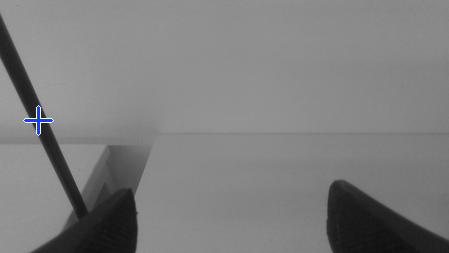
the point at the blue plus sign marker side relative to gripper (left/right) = left
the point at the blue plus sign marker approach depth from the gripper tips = 20.9 centimetres
